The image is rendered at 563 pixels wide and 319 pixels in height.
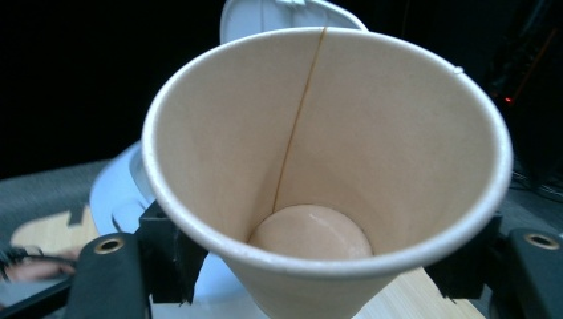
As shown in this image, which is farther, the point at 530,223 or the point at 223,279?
the point at 530,223

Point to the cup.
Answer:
[328,165]

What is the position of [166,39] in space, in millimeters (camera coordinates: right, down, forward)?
(-457, -487, 1153)

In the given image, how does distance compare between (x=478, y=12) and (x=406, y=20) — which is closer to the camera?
(x=478, y=12)

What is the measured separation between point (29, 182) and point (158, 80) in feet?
2.649

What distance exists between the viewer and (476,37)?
1.230 m

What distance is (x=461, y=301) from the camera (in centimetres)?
41.1

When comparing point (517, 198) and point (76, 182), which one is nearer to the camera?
point (76, 182)

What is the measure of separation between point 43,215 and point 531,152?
2.316m

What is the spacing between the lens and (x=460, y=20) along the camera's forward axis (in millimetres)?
1233

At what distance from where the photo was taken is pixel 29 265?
1.017 ft

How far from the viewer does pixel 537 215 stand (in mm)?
1389

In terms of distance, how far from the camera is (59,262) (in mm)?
311

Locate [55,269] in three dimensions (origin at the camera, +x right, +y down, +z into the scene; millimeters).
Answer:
(-240, 116, 305)

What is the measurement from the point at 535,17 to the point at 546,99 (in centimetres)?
40.3

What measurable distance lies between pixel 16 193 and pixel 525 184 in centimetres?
255.6

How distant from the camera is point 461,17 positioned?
122.7cm

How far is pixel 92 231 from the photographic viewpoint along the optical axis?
1.591 feet
